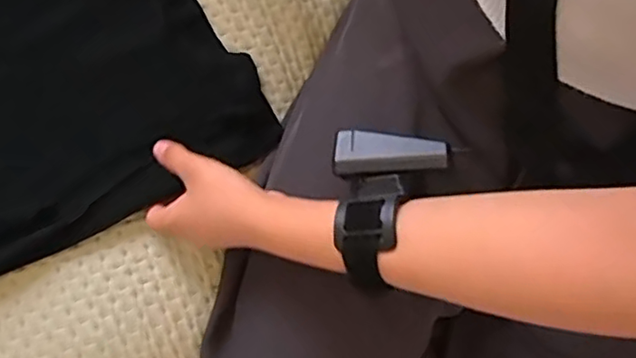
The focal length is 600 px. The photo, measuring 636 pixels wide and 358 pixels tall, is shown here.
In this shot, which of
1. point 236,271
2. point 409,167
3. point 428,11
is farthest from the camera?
point 236,271

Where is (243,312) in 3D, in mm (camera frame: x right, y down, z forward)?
(-57, 96, 446)

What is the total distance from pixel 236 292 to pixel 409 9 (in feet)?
0.784

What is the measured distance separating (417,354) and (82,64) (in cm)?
33.7

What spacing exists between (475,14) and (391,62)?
62 millimetres

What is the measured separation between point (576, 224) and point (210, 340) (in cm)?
26.6

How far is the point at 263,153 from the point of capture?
0.486 m

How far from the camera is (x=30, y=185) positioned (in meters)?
0.442

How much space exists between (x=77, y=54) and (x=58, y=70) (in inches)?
0.77

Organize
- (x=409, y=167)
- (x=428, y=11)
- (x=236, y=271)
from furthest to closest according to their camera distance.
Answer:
(x=236, y=271) > (x=428, y=11) > (x=409, y=167)

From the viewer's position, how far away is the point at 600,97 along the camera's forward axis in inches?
14.85

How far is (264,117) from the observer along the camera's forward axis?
48.0cm

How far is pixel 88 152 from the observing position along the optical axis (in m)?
0.456

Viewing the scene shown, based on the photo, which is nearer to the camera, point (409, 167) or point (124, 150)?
point (409, 167)

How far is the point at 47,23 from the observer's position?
46.3 centimetres

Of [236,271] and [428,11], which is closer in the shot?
[428,11]

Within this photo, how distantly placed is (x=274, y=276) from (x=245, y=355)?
0.060 m

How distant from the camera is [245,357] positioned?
0.430m

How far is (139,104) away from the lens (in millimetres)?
467

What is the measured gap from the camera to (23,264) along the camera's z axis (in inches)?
17.30

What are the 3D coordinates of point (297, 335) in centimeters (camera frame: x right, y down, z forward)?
(-1.7, 10.8, 43.1)

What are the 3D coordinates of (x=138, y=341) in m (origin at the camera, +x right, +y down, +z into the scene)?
(-0.139, 0.122, 0.457)

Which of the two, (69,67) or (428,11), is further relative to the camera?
(69,67)
